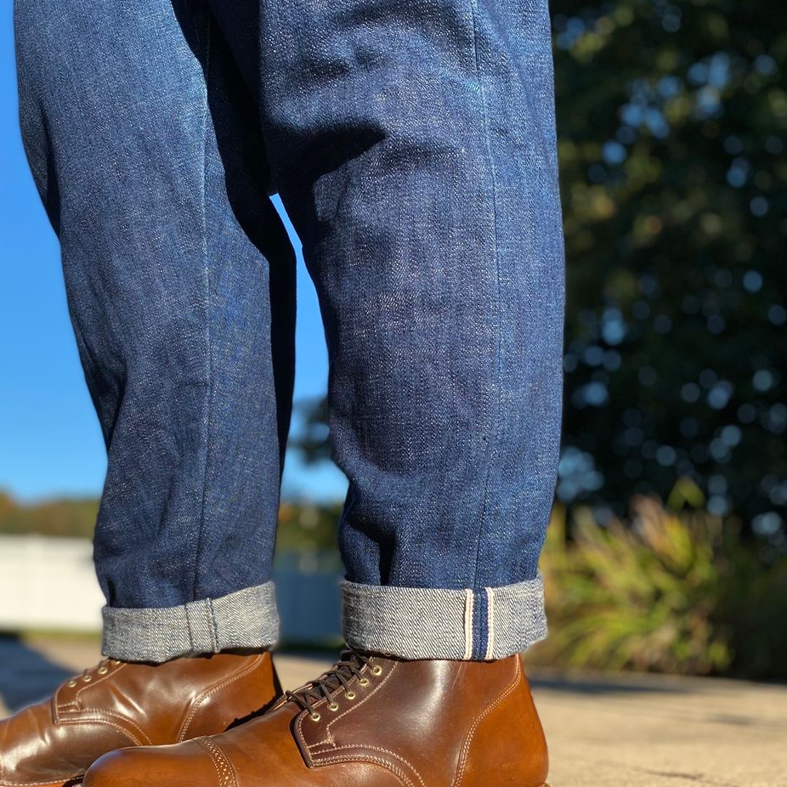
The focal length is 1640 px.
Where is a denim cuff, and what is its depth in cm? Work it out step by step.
Position in the image: (442, 620)
Opposite edges: (344, 620), (546, 620)
Size in pixels = 546 - 344 = 202 px
Actual size ≈ 12.8 cm
Distance = focal length × actual size / size in pixels = 1640 × 12.8 / 202 = 103.9 cm
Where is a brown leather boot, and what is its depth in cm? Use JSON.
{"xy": [342, 763], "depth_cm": 101.8}
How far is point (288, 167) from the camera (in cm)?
107.3
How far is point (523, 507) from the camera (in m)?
1.054
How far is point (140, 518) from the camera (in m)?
1.182
